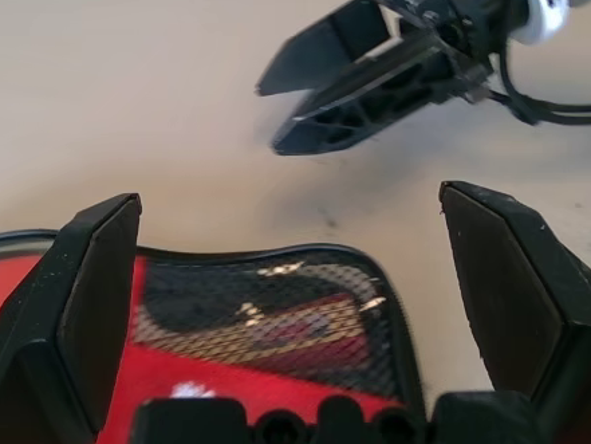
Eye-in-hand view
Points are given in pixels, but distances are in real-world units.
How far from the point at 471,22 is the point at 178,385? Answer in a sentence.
The straight-line distance between the point at 178,385 and the point at 471,22 is 7.6 inches.
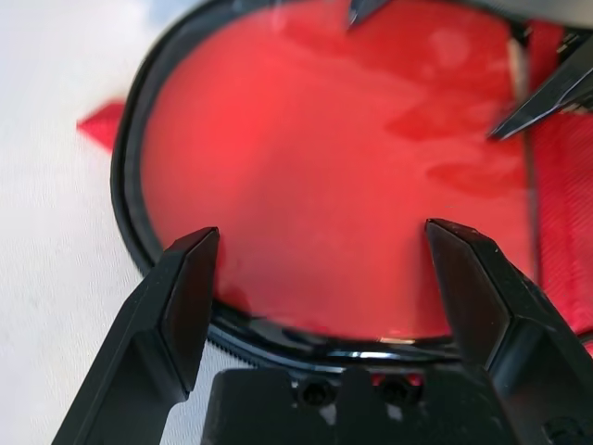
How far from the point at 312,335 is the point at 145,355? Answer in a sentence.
The straight-line distance between the point at 145,355 and the point at 312,335 is 2.2 inches.
